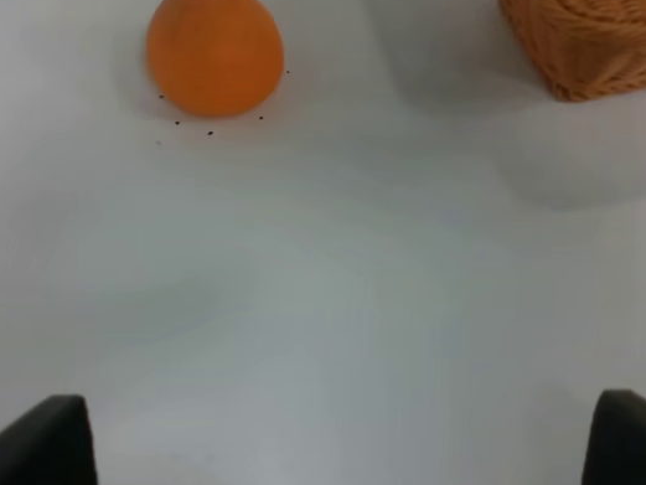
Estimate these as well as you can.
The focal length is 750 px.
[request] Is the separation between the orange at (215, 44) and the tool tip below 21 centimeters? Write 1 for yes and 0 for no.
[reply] 0
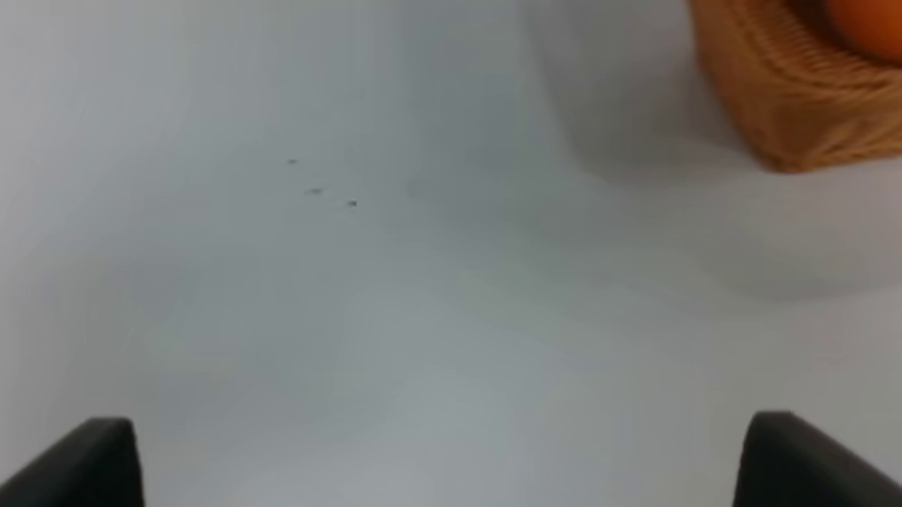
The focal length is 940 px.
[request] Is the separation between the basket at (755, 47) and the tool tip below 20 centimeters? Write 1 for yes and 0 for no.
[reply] 0
